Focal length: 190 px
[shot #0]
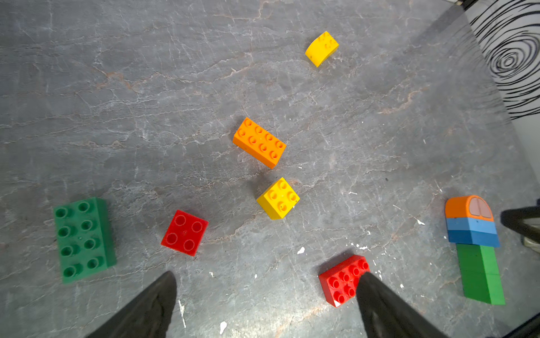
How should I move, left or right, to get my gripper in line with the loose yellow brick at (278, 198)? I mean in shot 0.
right

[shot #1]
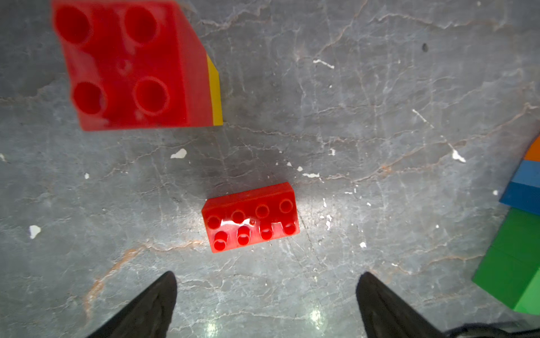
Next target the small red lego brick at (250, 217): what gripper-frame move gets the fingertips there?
left 0.012 m / up 0.003 m / forward 0.040 m

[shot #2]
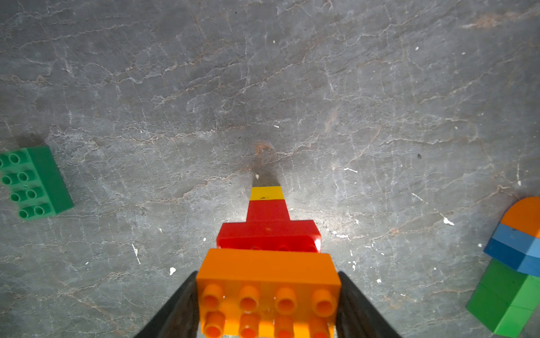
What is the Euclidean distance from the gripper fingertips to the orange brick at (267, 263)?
about 0.012 m

